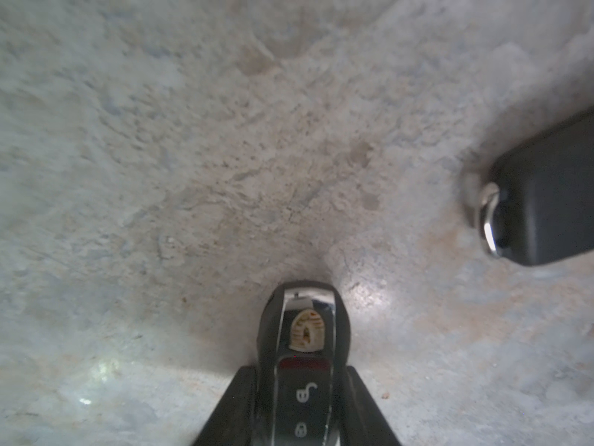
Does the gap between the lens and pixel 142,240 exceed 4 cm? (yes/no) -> Yes.
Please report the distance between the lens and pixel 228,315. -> 8.3 cm.
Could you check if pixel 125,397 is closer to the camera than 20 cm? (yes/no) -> Yes.
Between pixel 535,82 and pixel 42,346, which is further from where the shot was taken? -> Pixel 42,346.
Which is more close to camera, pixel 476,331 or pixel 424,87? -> Pixel 424,87.
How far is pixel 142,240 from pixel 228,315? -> 3.4 cm.
